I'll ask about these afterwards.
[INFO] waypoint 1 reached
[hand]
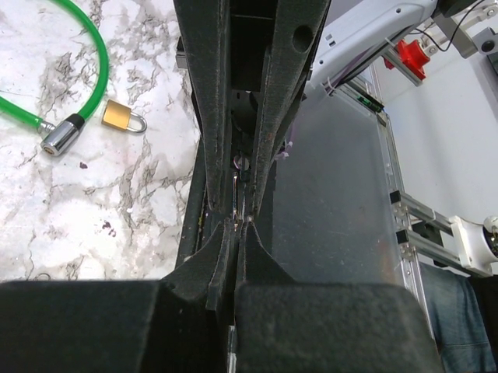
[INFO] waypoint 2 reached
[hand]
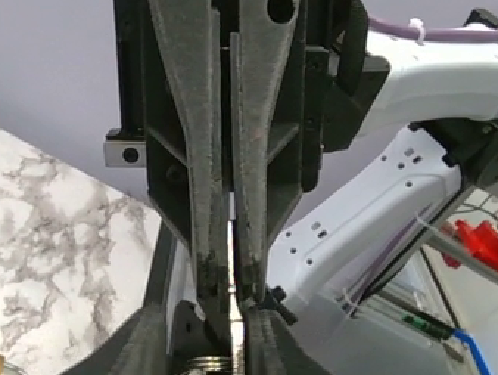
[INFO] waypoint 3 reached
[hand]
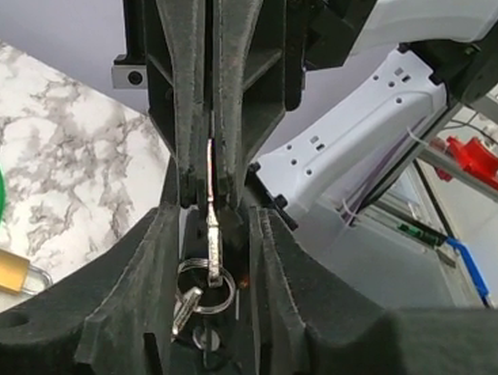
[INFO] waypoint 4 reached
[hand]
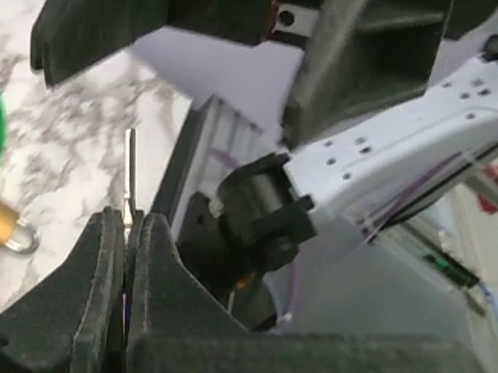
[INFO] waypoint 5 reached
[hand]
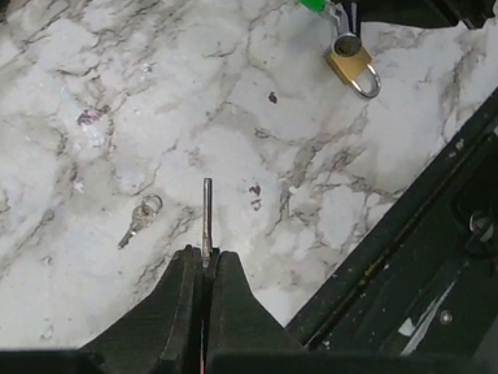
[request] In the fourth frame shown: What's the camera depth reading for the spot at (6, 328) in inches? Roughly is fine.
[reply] Approximately 3 inches.
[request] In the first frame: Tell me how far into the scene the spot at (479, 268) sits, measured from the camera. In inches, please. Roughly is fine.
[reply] Maybe 34 inches.
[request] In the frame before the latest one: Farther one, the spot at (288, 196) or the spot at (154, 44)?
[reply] The spot at (154, 44) is deeper.
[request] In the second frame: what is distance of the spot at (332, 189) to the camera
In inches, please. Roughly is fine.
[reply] Approximately 32 inches.
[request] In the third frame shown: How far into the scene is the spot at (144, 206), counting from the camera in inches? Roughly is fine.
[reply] 26 inches, roughly.
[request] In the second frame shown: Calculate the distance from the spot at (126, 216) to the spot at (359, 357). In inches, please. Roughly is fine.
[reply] Best guess: 15 inches.
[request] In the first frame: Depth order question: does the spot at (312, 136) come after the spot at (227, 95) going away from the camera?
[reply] Yep
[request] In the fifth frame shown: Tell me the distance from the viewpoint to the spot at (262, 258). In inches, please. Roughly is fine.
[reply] The depth is 15 inches.
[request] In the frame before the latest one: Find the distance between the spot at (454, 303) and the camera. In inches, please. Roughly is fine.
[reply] The depth is 38 inches.
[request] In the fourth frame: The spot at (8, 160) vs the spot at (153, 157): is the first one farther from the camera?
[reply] Nope
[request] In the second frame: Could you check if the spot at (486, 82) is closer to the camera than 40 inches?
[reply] Yep
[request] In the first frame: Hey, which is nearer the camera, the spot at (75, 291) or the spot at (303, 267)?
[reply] Looks like the spot at (75, 291).
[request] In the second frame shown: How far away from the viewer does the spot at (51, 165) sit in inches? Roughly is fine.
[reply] Depth: 29 inches.
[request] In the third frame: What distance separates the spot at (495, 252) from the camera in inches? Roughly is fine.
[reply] About 112 inches from the camera.
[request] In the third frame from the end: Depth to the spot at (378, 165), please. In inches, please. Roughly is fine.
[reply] Its depth is about 34 inches.
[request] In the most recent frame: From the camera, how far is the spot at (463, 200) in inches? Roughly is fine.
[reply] Around 19 inches.
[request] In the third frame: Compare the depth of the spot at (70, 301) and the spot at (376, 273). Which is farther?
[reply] The more distant is the spot at (376, 273).
